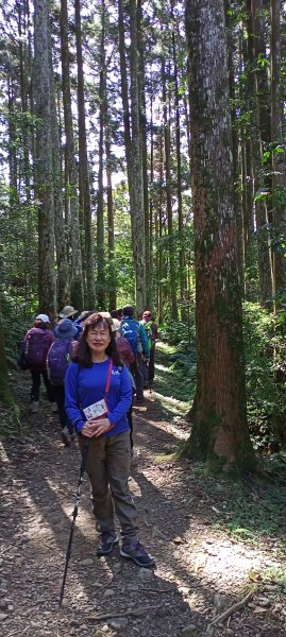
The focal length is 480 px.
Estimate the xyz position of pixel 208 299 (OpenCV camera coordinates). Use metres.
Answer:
(0.82, -0.23, 5.91)

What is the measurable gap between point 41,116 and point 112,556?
1130cm

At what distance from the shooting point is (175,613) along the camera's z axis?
3.48 metres

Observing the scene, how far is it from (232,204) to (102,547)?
413 centimetres

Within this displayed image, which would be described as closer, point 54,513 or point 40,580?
point 40,580

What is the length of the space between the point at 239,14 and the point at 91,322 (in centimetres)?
1003

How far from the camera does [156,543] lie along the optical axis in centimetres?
448

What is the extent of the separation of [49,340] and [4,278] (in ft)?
15.8

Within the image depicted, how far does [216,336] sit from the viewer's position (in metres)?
5.87

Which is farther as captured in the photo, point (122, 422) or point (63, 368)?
point (63, 368)

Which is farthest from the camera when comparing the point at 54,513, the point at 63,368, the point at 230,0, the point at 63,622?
the point at 230,0

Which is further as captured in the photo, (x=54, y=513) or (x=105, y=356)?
(x=54, y=513)

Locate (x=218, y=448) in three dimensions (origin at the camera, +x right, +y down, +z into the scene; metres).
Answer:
(0.92, 1.59, 5.81)

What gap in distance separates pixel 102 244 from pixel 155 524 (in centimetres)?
2287

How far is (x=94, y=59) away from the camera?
2597 centimetres

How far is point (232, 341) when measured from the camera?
5.86 metres

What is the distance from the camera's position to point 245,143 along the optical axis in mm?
21531

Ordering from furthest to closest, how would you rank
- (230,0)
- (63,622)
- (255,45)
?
1. (230,0)
2. (255,45)
3. (63,622)

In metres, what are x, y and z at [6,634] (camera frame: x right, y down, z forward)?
(-0.91, 2.11, 3.18)

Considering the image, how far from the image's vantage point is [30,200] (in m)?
10.7

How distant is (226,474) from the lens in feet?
18.5

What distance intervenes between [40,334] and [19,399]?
1678 millimetres

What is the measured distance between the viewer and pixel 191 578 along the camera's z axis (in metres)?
3.91
